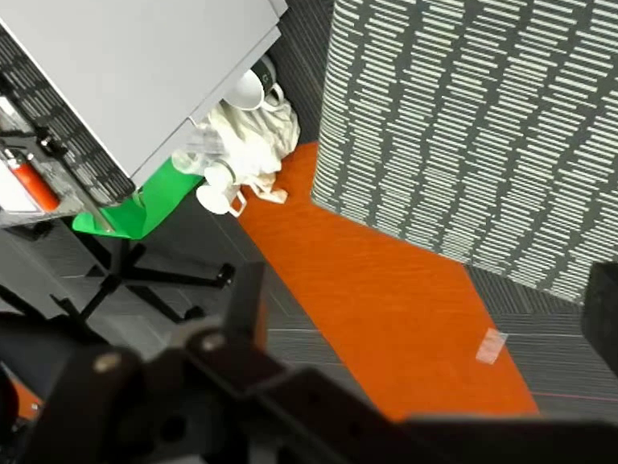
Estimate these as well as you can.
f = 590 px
How far away does the spot at (x=333, y=135) sit from the point where this was shot?
Answer: 0.51 m
is the spot at (x=43, y=168) further away than 1.6 m from cam
(Y/N)
Answer: N
Guess how far the spot at (x=60, y=339) is from the lens.
Answer: 1.43 m
The spot at (x=148, y=264): more than 0.9 m from the lens or not? (Y/N)
Answer: Y
What's the camera depth reading for the spot at (x=405, y=194)?
Answer: 0.52 m
